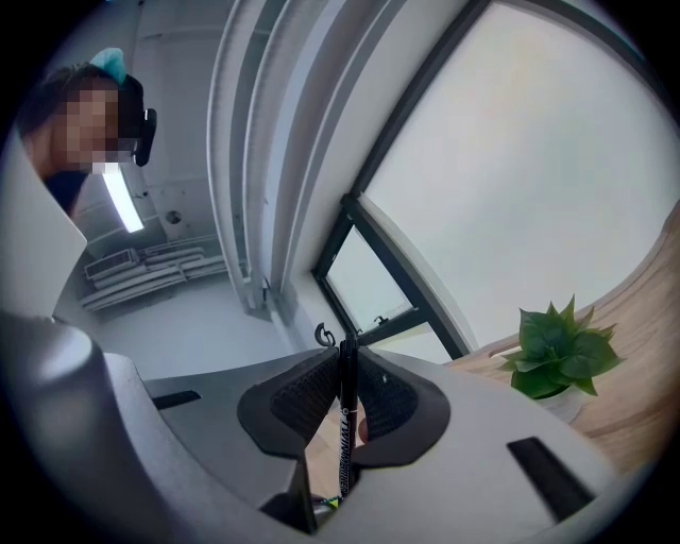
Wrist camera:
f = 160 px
Depth-wise, how much farther is the spot at [258, 311] than the spot at [378, 343] in inches? Format: JSON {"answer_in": 33.6}
Depth estimate for the spot at [287, 169], please. I need it in inches. Format: JSON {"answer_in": 34.9}
Which is the far one, the spot at [447, 260] or the spot at [371, 269]? Format: JSON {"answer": "spot at [371, 269]"}
Which is nearest the camera out of the spot at [351, 191] and the spot at [445, 213]? Format: JSON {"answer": "spot at [445, 213]"}
